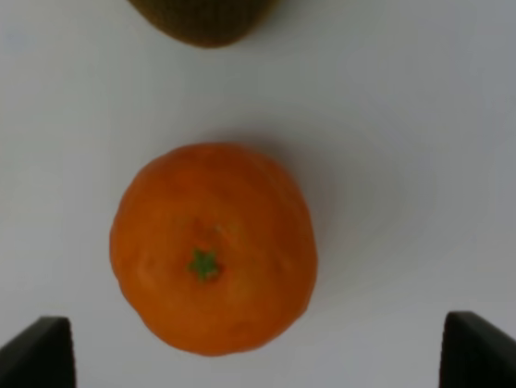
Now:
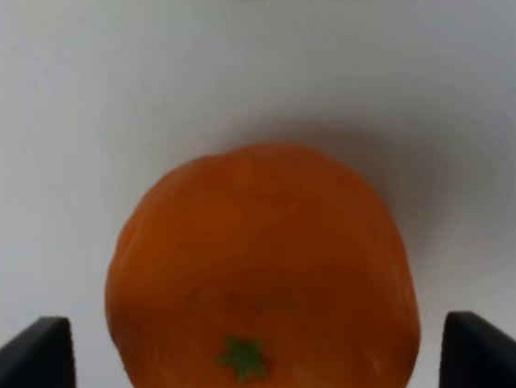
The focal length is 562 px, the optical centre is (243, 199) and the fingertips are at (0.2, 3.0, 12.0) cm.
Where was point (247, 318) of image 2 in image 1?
[206, 236]
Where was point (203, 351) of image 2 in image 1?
[177, 260]
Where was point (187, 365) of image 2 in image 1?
[165, 271]
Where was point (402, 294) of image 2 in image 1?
[305, 231]
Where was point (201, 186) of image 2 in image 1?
[177, 159]
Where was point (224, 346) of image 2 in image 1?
[191, 257]
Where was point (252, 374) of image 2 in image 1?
[209, 275]
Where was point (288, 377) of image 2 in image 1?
[232, 277]
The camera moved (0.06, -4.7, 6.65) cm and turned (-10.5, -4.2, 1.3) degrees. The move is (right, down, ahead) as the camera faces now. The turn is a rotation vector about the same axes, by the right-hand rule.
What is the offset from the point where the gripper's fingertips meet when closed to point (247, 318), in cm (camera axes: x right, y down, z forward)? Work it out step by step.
In image 1: (206, 236)
Lens distortion: small
With the camera's turn undone = (206, 236) rotated by (10.5, 4.2, -1.3) degrees = (247, 133)
Parallax in y = 133 - 318 = -185 px
Pixels from centre = 133 - 199 = -66 px
Depth = (focal length * move down - pixels from centre * move ahead) / parallax = (562 * (-4.7) - (-66) * 6.65) / (-185) = (-2641.4 - (-438.9)) / (-185) = -2202.5 / (-185) = 11.9 cm
Right of the camera = (x - centre x) * depth / focal length = (247 - 243) * 11.9 / 562 = 0.1 cm
Down from the camera = (y - centre y) * depth / focal length = (318 - 199) * 11.9 / 562 = 2.5 cm
From the fingertips = (right, down, depth) - fingertips = (0.1, 2.5, 11.9) - (0.2, 3.0, 12.0) = (-0.1, -0.5, -0.1) cm
Between the fingers? yes
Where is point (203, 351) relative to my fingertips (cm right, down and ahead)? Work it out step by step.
In image 1: (177, 260)
Lens distortion: small
With the camera's turn undone = (177, 260) rotated by (10.5, 4.2, -1.3) degrees = (219, 158)
Parallax in y = 158 - 351 = -193 px
Pixels from centre = 158 - 199 = -41 px
Depth = (focal length * move down - pixels from centre * move ahead) / parallax = (562 * (-4.7) - (-41) * 6.65) / (-193) = (-2641.4 - (-272.65)) / (-193) = -2368.75 / (-193) = 12.3 cm
Right of the camera = (x - centre x) * depth / focal length = (203 - 243) * 12.3 / 562 = -0.9 cm
Down from the camera = (y - centre y) * depth / focal length = (351 - 199) * 12.3 / 562 = 3.3 cm
From the fingertips = (right, down, depth) - fingertips = (-0.9, 3.3, 12.3) - (0.2, 3.0, 12.0) = (-1.1, 0.3, 0.3) cm
Between the fingers? yes
